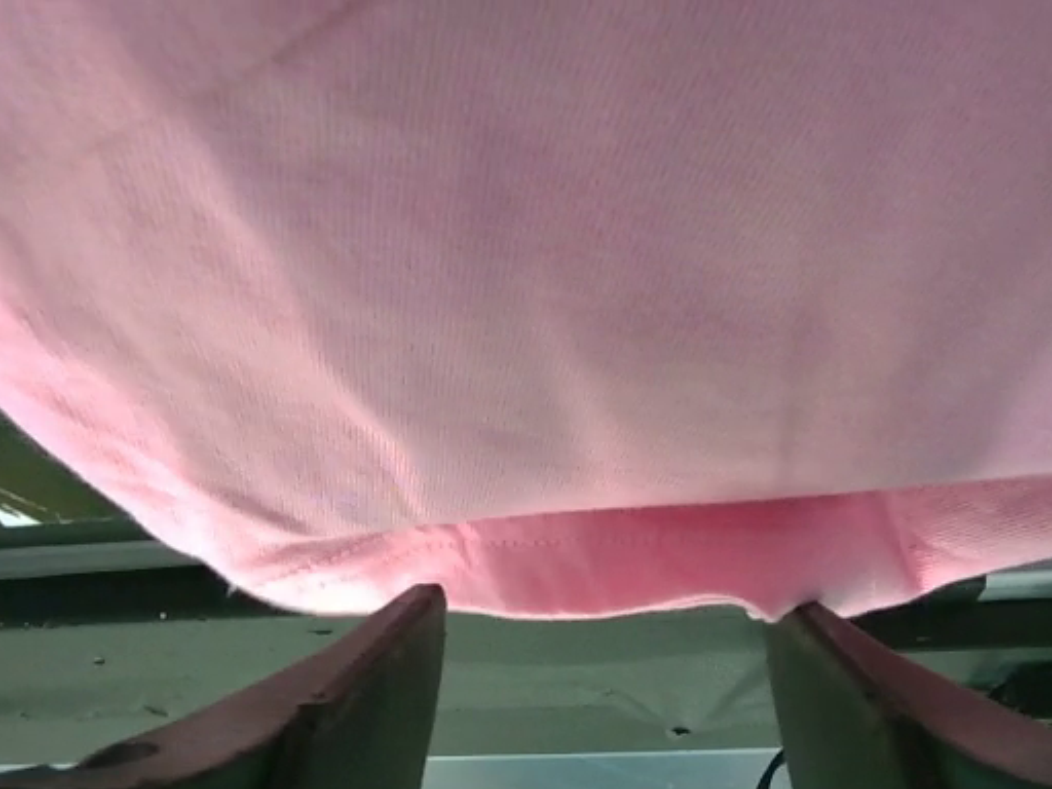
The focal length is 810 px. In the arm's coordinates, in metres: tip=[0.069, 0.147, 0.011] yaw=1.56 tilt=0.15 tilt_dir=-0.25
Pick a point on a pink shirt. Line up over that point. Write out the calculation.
Pink shirt: at (566, 307)
Going straight down, the gripper lands at: (602, 604)
Gap right in the image ≈ -0.004 m
Gap up in the image ≈ 0.072 m
Image right, in the arm's axes = (cos(yaw), sin(yaw)) = (cos(1.56), sin(1.56)) = (0.011, 1.000)
Image up, in the arm's axes = (-sin(yaw), cos(yaw)) = (-1.000, 0.011)
Move = gap right · image right + gap up · image up = -0.004 · (0.011, 1.000) + 0.072 · (-1.000, 0.011) = (-0.072, -0.003) m
Goal = tip + move = (0.069, 0.147) + (-0.072, -0.003) = (-0.003, 0.144) m
Distance to move = √((-0.072)² + (-0.003)²) = 0.072 m
Already lined up (within 0.02 m)? 0.072 ≥ 0.02, so no
